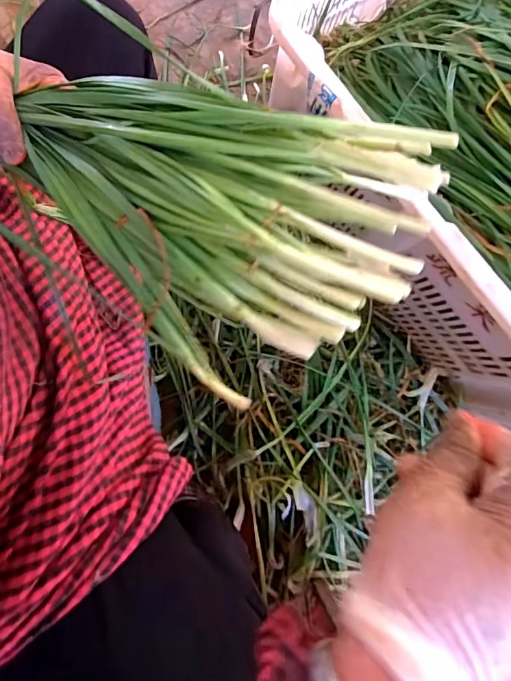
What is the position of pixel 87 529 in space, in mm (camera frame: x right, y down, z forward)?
(-143, 137, 395)

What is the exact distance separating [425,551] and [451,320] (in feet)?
1.393

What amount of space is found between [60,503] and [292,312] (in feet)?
0.776

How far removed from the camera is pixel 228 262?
0.271 meters

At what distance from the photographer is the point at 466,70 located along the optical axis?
518 millimetres

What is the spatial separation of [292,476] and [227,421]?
0.118 metres

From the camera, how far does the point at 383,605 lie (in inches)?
9.45

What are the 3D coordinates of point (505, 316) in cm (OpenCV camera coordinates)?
(23.7, -4.2, 49.0)

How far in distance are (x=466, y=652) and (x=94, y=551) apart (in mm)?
263

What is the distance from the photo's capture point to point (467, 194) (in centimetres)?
52.6

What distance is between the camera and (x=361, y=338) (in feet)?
2.541

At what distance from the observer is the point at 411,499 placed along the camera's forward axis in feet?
0.856

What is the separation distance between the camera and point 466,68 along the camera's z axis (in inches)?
20.36

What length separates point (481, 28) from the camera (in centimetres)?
52.7

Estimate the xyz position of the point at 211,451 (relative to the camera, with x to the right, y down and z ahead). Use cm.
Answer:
(-8.5, 14.7, 76.9)

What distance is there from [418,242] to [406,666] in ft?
1.435

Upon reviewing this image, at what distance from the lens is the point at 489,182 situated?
20.82 inches
